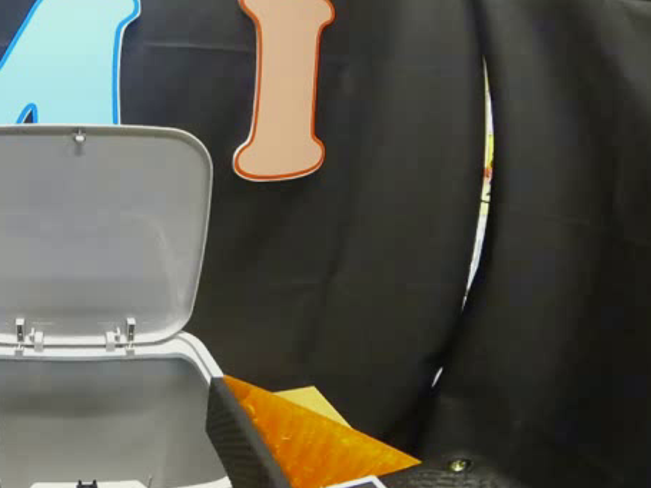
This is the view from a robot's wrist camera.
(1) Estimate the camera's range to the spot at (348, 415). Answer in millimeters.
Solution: Estimated at 819 millimeters.
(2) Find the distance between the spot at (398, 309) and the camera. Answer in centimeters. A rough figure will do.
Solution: 77 centimeters, roughly.
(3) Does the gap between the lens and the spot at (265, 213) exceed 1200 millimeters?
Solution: nope
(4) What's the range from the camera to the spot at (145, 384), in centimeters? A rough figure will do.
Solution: It's about 34 centimeters away.
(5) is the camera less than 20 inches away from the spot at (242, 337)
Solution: nope
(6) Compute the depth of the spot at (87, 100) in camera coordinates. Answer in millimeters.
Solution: 412 millimeters.
